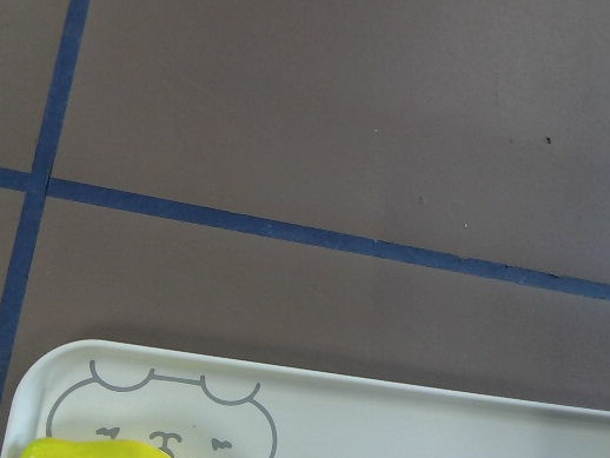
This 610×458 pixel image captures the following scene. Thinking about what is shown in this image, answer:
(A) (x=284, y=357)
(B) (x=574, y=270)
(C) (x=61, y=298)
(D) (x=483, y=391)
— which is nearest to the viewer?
(C) (x=61, y=298)

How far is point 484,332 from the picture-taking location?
0.32 meters

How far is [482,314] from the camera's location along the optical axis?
32.3cm

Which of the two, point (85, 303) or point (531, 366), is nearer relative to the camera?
point (85, 303)

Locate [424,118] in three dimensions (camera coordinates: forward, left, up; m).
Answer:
(0.330, -0.071, 0.066)

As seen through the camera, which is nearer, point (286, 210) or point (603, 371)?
point (286, 210)

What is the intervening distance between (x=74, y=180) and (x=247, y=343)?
0.405ft

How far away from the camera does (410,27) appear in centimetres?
33.5

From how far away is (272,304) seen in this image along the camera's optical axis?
0.30m

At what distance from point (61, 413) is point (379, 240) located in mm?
189

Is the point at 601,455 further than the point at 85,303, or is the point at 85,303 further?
the point at 601,455

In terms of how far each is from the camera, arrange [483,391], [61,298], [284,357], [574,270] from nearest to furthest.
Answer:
[61,298]
[284,357]
[483,391]
[574,270]

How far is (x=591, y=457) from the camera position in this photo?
32.4 centimetres

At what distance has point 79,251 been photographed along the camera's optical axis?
0.908ft

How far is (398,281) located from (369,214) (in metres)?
0.04

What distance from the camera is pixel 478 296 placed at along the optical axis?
324 millimetres

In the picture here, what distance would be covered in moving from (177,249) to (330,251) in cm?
8.4

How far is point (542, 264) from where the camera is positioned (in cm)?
33.6

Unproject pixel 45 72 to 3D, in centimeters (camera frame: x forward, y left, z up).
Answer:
(28.4, 13.5, 8.1)

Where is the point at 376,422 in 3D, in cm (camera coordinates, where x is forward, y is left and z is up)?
(29.8, -3.9, -10.6)

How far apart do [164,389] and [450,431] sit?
0.16m

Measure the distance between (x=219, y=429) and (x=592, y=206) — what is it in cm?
26.3

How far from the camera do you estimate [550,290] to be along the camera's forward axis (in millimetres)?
335
